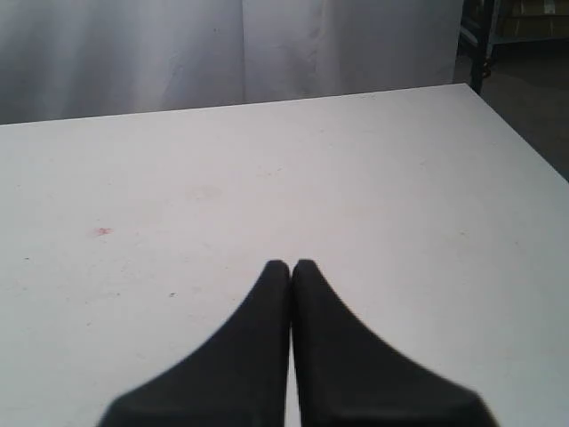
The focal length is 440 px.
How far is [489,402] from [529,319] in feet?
0.255

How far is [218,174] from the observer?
50.5 cm

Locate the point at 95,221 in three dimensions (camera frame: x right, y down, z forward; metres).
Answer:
(-0.191, 0.026, 0.449)

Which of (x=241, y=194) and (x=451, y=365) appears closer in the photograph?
(x=451, y=365)

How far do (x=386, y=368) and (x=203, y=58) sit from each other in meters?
0.790

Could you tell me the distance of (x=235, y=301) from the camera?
35.0 centimetres

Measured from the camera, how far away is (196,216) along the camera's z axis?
44.4cm

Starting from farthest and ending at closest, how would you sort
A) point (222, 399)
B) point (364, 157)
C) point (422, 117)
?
point (422, 117)
point (364, 157)
point (222, 399)

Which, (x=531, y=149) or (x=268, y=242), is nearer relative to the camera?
(x=268, y=242)

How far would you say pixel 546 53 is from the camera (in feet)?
8.736

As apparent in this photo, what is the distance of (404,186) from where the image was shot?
461mm

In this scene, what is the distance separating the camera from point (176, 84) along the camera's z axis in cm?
81.4

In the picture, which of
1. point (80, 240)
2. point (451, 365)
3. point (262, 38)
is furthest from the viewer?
point (262, 38)

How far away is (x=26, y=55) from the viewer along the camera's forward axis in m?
0.793

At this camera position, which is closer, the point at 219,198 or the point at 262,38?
the point at 219,198

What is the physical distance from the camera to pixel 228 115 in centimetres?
63.4

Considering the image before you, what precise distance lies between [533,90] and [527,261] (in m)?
2.263

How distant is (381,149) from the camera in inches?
20.73

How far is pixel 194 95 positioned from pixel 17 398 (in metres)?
0.620

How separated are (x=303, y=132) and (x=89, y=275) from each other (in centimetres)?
31.2

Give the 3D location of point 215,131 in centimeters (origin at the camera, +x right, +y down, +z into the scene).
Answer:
(-9.2, -8.7, 59.5)

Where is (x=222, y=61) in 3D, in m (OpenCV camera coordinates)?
(-0.109, -0.240, 0.791)

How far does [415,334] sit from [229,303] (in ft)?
0.463
